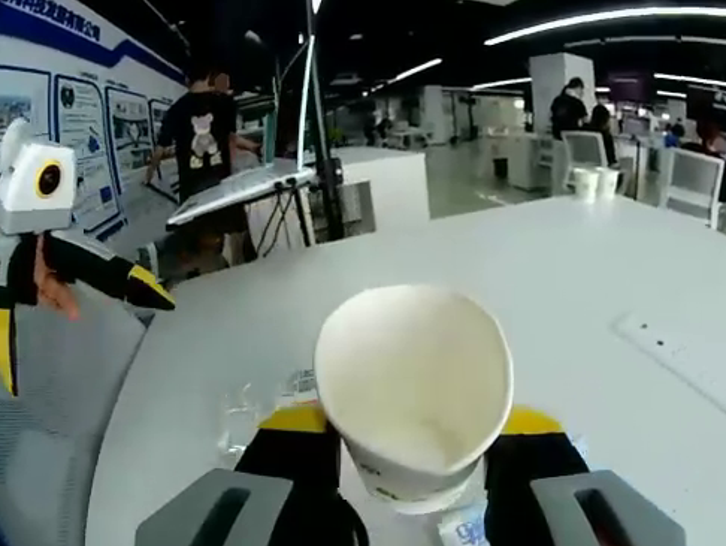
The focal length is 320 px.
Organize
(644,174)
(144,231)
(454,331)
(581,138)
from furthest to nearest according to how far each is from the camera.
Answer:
(644,174) → (581,138) → (144,231) → (454,331)

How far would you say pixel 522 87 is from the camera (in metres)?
4.226

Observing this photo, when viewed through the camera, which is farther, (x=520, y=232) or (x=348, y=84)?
(x=348, y=84)

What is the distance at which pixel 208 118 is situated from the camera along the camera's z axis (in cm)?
152.1

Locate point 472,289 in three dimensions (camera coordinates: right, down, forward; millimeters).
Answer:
(140, 22, 387)

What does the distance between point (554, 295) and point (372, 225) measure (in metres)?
1.777

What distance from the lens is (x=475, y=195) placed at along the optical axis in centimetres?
359.2

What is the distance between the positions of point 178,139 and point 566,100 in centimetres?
306.0

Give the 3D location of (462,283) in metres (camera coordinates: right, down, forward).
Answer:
(0.131, 0.014, 0.403)

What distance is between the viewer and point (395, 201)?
2015mm

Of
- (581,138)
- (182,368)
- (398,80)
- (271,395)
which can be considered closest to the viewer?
(271,395)

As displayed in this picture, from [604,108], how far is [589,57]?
275.7cm

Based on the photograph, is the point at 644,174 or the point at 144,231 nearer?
the point at 144,231

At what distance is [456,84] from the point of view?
4.437 m

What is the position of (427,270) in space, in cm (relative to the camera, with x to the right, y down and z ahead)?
(9.5, -0.4, 45.4)

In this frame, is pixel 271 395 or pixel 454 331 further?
pixel 271 395

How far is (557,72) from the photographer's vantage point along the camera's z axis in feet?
11.062

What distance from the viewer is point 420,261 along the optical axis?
1.594ft

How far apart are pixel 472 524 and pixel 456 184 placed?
14.001ft

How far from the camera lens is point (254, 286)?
497 mm

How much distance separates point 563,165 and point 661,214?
2.435 m

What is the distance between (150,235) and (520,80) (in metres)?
5.669

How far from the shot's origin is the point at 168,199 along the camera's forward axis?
178.8 centimetres
